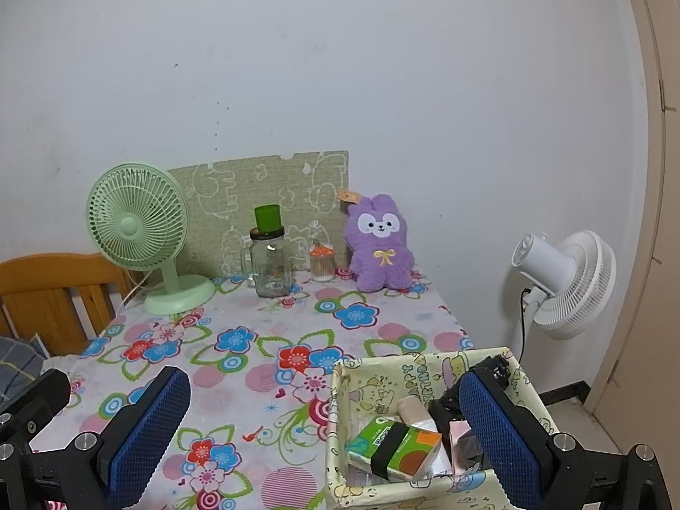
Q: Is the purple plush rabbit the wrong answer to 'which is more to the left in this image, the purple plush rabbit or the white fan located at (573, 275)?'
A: no
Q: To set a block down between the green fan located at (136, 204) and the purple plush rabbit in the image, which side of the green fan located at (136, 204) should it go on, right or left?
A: right
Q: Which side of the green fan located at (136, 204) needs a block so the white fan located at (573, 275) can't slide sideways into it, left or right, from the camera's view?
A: right
